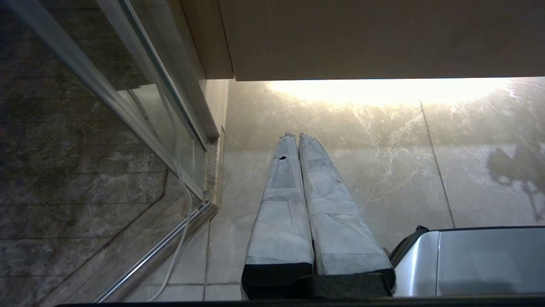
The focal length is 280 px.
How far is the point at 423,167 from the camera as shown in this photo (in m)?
0.67

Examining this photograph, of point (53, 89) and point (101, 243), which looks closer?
point (101, 243)

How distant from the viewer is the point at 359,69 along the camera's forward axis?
20.93 inches

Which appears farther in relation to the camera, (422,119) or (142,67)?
(422,119)

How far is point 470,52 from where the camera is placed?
49.8 cm

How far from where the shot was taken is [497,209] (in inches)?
24.56

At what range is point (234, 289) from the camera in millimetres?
550

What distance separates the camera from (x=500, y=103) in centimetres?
74.3

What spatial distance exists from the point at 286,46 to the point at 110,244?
1.735ft

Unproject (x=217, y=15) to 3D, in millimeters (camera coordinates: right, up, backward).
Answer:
(-84, 222, -419)

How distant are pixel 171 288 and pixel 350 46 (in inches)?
22.79

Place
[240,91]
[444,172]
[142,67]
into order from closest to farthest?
[142,67] → [444,172] → [240,91]

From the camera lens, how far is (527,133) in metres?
0.71

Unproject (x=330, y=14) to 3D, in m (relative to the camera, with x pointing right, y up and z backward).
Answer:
(0.093, 0.226, -0.421)

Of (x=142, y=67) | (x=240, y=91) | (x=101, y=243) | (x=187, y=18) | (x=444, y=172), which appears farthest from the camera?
(x=240, y=91)

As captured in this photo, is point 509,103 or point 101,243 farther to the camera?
point 509,103

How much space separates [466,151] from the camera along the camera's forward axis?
0.68 m

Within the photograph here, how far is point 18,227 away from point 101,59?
0.54 meters

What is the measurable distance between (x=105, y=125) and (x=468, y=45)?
0.81 meters

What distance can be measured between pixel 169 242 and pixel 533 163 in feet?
2.94

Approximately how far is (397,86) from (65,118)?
2.925ft

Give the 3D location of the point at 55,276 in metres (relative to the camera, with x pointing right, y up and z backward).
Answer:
(-0.432, -0.236, -0.542)

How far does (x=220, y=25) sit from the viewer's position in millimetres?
434
